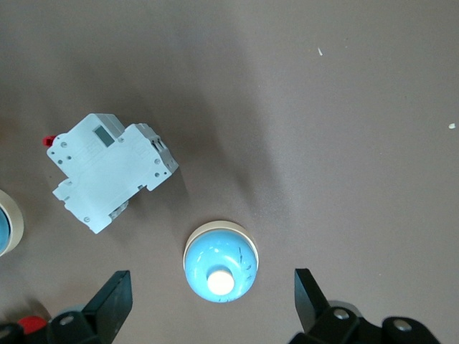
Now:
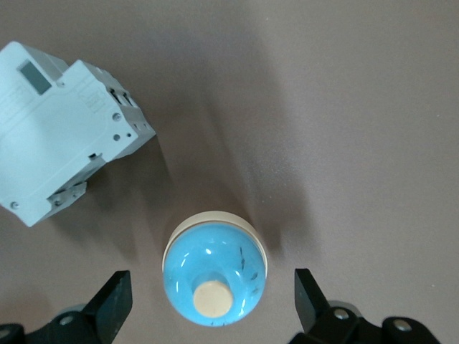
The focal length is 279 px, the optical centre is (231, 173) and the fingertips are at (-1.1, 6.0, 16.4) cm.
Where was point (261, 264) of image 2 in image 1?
[253, 259]
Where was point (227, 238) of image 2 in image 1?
[230, 241]
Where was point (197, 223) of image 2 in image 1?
[208, 230]
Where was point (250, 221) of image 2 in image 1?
[245, 226]
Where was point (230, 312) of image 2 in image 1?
[232, 292]
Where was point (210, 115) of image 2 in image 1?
[217, 152]
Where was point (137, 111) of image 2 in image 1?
[166, 151]
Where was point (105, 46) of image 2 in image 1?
[143, 105]
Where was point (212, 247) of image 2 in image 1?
[219, 247]
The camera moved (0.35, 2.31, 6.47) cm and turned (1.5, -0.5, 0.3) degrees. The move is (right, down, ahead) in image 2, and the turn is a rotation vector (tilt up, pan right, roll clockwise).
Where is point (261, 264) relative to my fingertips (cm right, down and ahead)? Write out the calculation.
Match in image 1: (253, 259)
Lens distortion: small
Corrected for the turn = (253, 259) rotated by (-1.5, 0.5, -0.3) degrees = (256, 267)
Shift in x = 256 - 261 = -5 px, too small to triangulate
Estimated depth ≈ 15.3 cm
Right of the camera = (x - centre x) * depth / focal length = (261 - 231) * 15.3 / 279 = 1.6 cm
Down from the camera = (y - centre y) * depth / focal length = (264 - 173) * 15.3 / 279 = 5.0 cm
From the fingertips = (right, down, depth) - fingertips = (1.6, 5.0, 15.3) - (-1.1, 6.0, 16.4) = (2.7, -1.0, -1.1) cm
Is that point where the fingertips would close? maybe
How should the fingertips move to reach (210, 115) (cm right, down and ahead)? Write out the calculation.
Match in image 1: (217, 152)
Lens distortion: small
Corrected for the turn = (217, 152) rotated by (-1.5, 0.5, -0.3) degrees = (219, 159)
Shift in y = 159 - 115 = 44 px
Pixels from centre = 159 - 173 = -14 px
Depth = (focal length * move down - pixels from centre * move ahead) / shift = (279 * 2.31 - (-14) * 6.47) / 44 = (644.49 - (-90.58)) / 44 = 735.07 / 44 = 16.7 cm
Right of the camera = (x - centre x) * depth / focal length = (210 - 231) * 16.7 / 279 = -1.3 cm
Down from the camera = (y - centre y) * depth / focal length = (115 - 173) * 16.7 / 279 = -3.5 cm
From the fingertips = (right, down, depth) - fingertips = (-1.3, -3.5, 16.7) - (-1.1, 6.0, 16.4) = (-0.2, -9.5, 0.3) cm
Is that point where the fingertips would close? no
